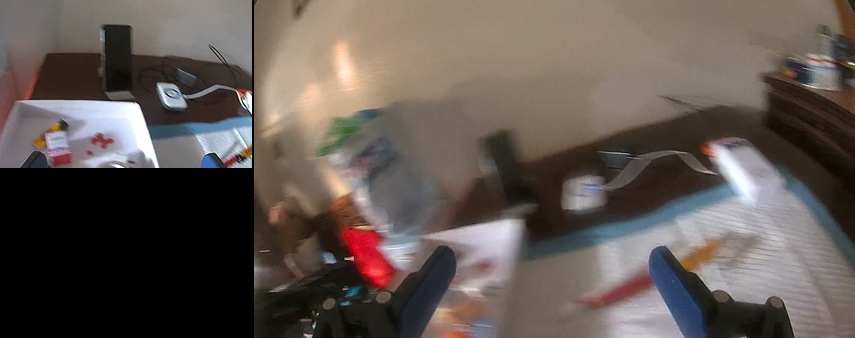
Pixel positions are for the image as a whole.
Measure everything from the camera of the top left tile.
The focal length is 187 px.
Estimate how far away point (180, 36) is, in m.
0.676
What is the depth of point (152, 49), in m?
0.698
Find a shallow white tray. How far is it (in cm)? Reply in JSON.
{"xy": [126, 106], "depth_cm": 37.9}
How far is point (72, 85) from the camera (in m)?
0.466
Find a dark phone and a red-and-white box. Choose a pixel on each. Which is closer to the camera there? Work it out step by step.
Dark phone: at (116, 62), depth ≈ 43.1 cm
Red-and-white box: at (58, 148), depth ≈ 27.4 cm
Compare the depths: 27.4 < 43.1
Closer: red-and-white box
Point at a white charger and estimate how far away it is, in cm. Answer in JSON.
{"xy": [171, 96], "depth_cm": 45.9}
